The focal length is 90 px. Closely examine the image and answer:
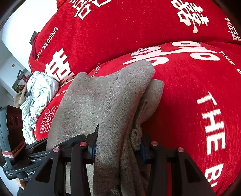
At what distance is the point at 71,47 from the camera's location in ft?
1.43

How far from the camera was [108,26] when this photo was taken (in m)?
0.30

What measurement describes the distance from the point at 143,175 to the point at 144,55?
0.35 metres

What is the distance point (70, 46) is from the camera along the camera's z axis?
434mm

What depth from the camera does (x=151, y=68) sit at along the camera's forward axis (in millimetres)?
116

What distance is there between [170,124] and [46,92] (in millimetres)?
762

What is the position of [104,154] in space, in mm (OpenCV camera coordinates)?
(-12, 48, 76)

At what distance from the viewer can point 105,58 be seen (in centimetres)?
44.7

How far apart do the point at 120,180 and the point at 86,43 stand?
513mm

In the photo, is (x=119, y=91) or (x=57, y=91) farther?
(x=57, y=91)

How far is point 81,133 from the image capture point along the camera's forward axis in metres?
0.13

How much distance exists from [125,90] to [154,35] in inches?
13.83

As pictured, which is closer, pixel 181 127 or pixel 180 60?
pixel 181 127

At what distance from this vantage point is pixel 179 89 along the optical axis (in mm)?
152

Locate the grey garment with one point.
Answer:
[108, 98]

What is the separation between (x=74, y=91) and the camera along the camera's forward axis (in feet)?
0.64

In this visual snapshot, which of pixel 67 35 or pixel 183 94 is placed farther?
pixel 67 35

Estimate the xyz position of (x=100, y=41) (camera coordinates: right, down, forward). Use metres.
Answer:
(-0.083, -0.284, 0.359)

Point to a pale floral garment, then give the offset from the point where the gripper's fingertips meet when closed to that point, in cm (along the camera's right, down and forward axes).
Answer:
(39, 93), offset (-63.5, -11.0, 41.4)
